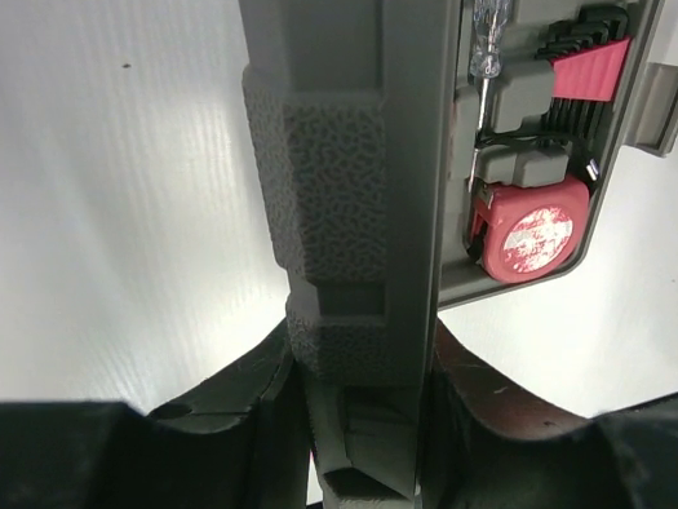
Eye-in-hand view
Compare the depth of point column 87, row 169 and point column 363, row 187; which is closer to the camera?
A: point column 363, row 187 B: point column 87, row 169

A

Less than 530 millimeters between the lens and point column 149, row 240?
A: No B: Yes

B

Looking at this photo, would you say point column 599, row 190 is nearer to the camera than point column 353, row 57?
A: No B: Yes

A

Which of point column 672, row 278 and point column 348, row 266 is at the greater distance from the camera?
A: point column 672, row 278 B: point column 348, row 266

A

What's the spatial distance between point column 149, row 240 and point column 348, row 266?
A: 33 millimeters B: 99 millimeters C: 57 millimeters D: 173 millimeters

D

